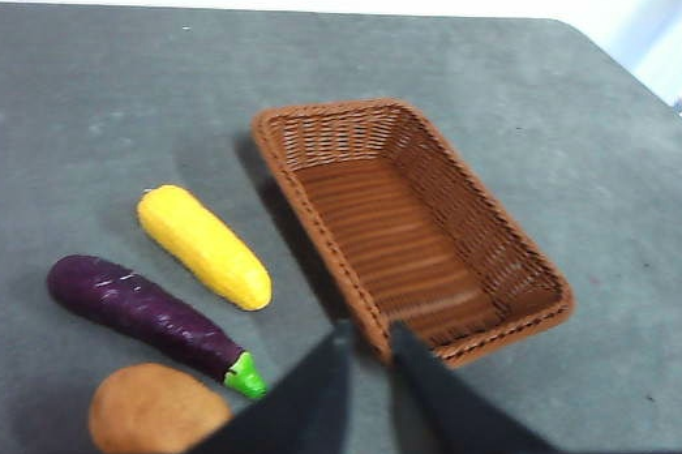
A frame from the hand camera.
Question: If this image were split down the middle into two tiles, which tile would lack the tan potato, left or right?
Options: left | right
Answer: right

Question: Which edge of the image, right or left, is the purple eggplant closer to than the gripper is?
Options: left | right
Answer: left

